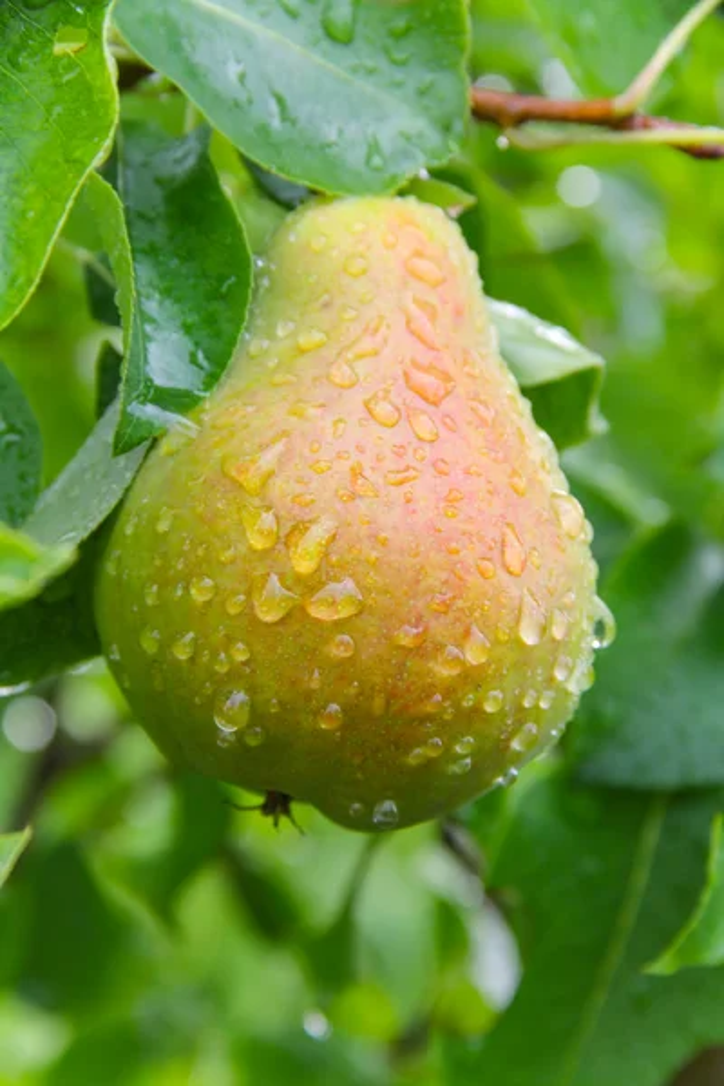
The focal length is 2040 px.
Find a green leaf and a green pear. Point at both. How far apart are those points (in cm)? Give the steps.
Green leaf: at (172, 274), depth ~ 31.7 cm
Green pear: at (353, 542), depth ~ 29.4 cm
Difference in the image plane ~ 5.0 cm
Depth difference = 31.7 - 29.4 = 2.3 cm
Straight-line distance = sqrt(difference in the image plane**2 + depth difference**2) = sqrt(5.0**2 + 2.3**2) = 5.5 cm
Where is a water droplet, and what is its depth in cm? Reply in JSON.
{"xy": [254, 467], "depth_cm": 30.0}
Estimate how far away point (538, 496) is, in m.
0.31
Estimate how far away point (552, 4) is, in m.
0.40
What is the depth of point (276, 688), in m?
0.30
